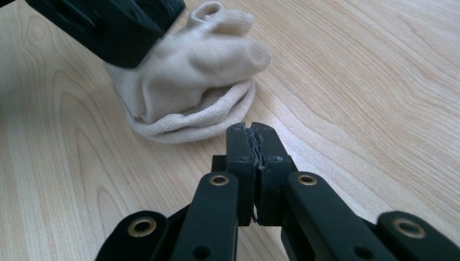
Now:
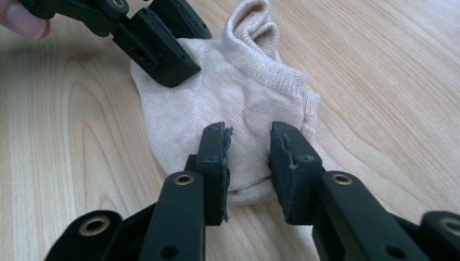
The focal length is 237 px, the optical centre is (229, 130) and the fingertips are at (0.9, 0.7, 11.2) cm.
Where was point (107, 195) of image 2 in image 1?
[103, 186]
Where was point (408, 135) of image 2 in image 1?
[355, 107]
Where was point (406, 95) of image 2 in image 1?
[353, 74]
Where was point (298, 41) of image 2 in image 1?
[261, 36]
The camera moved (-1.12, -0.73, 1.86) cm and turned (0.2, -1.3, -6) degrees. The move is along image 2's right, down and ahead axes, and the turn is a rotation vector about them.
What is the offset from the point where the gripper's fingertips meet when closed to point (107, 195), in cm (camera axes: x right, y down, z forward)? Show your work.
In image 1: (103, 186)
Lens distortion: small
With the camera's turn undone = (103, 186) rotated by (-0.2, 1.3, 6) degrees = (105, 173)
Parallax in y = 173 − 195 = -22 px
Pixels from centre = 173 − 130 = 43 px
Depth = (focal length × move down − pixels from centre × move ahead) / parallax = (237 × (-0.73) − 43 × 1.86) / (-22) = (-173.01 − 79.98) / (-22) = -252.99 / (-22) = 11.5 cm
Right of the camera = (x − centre x) × depth / focal length = (107 − 229) × 11.5 / 237 = -5.9 cm
Down from the camera = (y − centre y) × depth / focal length = (195 − 130) × 11.5 / 237 = 3.2 cm
Offset = (right, down, depth) − fingertips = (-5.9, 3.2, 11.5) − (0.9, 0.7, 11.2) = (-6.8, 2.5, 0.3) cm
Would the fingertips close on that exact spot? no
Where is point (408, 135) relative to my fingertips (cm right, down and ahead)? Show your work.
In image 1: (355, 107)
Lens distortion: small
With the camera's turn undone = (355, 107) rotated by (-0.2, 1.3, 6) degrees = (364, 121)
Parallax in x = 364 − 408 = -44 px
Pixels from centre = 364 − 229 = 135 px
Depth = (focal length × move right − pixels from centre × move ahead) / parallax = (237 × (-1.12) − 135 × 1.86) / (-44) = (-265.44 − 251.1) / (-44) = -516.54 / (-44) = 11.7 cm
Right of the camera = (x − centre x) × depth / focal length = (408 − 229) × 11.7 / 237 = 8.8 cm
Down from the camera = (y − centre y) × depth / focal length = (135 − 130) × 11.7 / 237 = 0.2 cm
Offset = (right, down, depth) − fingertips = (8.8, 0.2, 11.7) − (0.9, 0.7, 11.2) = (7.9, -0.5, 0.5) cm
Would the fingertips close on that exact spot? no
